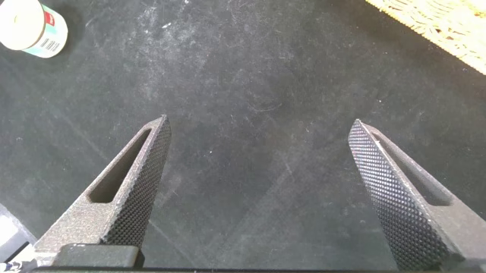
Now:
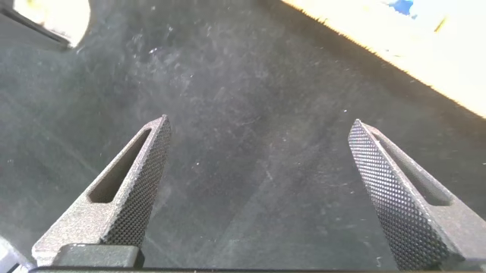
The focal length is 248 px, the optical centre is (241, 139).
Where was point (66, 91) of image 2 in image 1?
[74, 67]
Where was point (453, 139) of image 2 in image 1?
out of view
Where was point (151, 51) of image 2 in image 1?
[164, 26]
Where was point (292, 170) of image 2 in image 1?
[315, 164]
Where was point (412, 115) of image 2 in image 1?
[461, 109]
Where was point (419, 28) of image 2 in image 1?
out of view
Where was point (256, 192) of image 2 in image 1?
[273, 187]
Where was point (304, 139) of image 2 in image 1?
[330, 130]
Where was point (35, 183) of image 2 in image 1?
[43, 162]
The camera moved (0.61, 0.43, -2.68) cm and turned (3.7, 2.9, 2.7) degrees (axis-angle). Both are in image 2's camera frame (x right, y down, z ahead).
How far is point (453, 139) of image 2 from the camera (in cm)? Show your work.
Match in image 1: out of view, so can't triangulate
Depth by eye ≈ 26.3 cm
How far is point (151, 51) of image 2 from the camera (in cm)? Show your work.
Match in image 1: (164, 26)
Lens distortion: small
Corrected for the turn = (164, 26) rotated by (-3.7, -2.9, -2.7) degrees = (147, 47)
Disparity in x = 147 − 151 = -4 px, too small to triangulate
Depth by eye ≈ 31.9 cm
